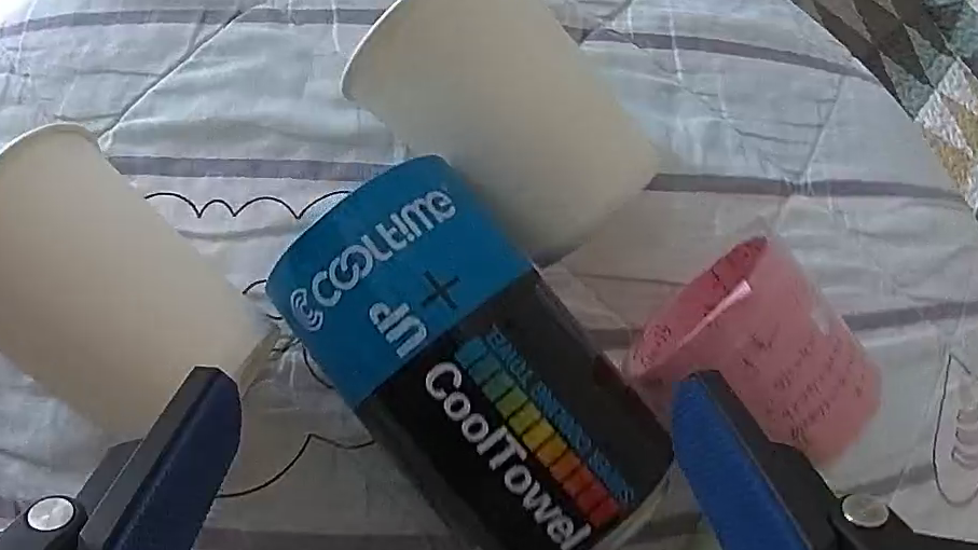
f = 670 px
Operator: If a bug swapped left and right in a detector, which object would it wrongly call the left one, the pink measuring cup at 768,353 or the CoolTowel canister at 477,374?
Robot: the pink measuring cup
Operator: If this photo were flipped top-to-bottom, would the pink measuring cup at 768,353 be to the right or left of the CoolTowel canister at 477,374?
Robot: right
